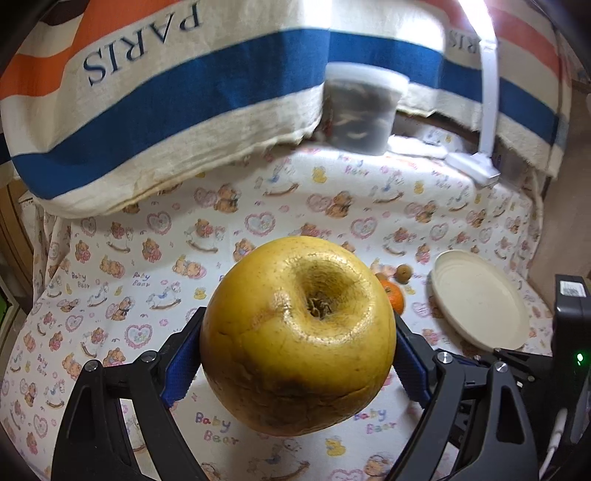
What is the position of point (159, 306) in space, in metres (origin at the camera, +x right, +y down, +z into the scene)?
(-0.157, 0.069, 0.225)

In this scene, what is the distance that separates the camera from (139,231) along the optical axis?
249mm

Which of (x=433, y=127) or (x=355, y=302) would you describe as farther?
(x=433, y=127)

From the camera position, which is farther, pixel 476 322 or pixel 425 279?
pixel 425 279

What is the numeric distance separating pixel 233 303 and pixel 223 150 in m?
0.157

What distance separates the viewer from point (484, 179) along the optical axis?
23.3 centimetres

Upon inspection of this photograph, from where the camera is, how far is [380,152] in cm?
24.7

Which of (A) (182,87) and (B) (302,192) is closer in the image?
(A) (182,87)

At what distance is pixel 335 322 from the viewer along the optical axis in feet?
0.223

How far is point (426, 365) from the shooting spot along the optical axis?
0.061 m

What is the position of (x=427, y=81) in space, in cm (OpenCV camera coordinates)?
(18.4, -22.8, 21.0)

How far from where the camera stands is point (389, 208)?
26.9 cm

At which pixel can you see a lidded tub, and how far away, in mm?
(364, 107), 208 mm

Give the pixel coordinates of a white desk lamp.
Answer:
(487, 111)

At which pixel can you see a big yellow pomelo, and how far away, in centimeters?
(297, 333), 6.1 centimeters

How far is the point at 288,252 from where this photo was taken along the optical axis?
0.082 meters

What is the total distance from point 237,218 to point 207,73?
0.168 meters

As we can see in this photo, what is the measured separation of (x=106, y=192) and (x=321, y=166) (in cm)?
22.9

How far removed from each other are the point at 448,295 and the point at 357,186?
0.196 m

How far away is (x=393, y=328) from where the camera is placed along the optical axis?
0.245ft
